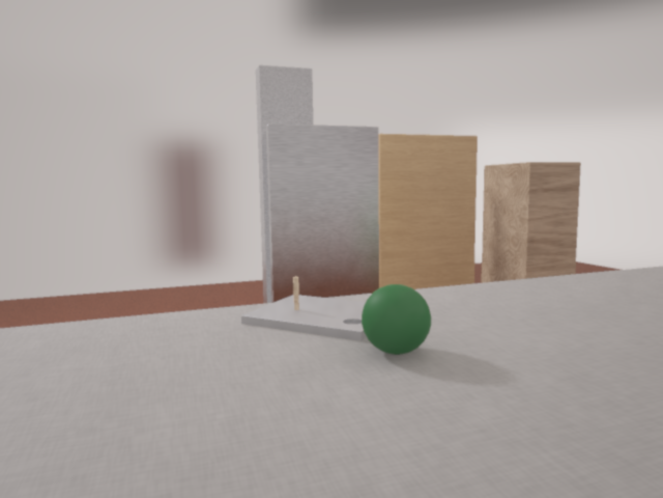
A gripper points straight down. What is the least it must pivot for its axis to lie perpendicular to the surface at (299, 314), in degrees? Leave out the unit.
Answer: 1
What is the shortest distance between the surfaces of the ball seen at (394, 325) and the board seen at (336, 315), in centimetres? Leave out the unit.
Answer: 2.0
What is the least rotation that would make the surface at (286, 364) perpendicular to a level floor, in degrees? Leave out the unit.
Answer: 90
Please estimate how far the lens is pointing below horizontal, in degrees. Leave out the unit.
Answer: 7
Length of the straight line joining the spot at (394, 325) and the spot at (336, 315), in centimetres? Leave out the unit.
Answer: 14.2
